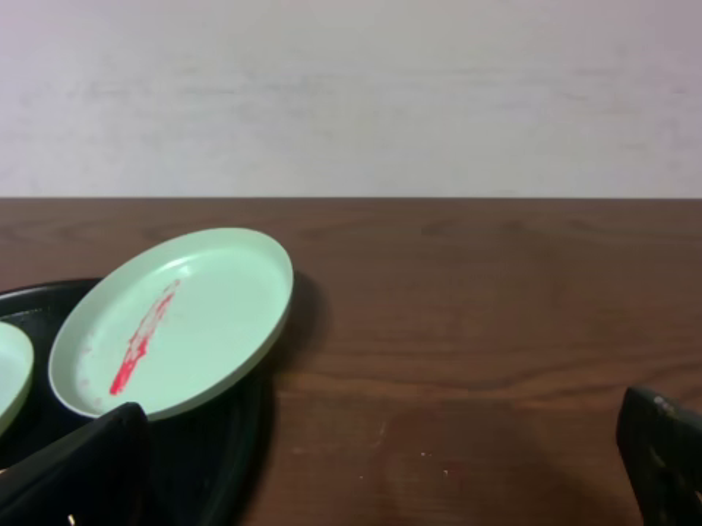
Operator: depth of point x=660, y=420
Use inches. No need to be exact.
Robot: Its depth is about 3 in.
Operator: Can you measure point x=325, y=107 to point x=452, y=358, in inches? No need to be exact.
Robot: My estimate is 14 in.
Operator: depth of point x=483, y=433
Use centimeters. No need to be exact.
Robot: Close to 29 cm.
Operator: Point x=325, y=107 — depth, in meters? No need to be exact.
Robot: Around 0.57 m.
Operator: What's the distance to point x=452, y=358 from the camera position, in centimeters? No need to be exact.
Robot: 35 cm or so.
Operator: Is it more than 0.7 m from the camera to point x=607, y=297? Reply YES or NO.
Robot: NO
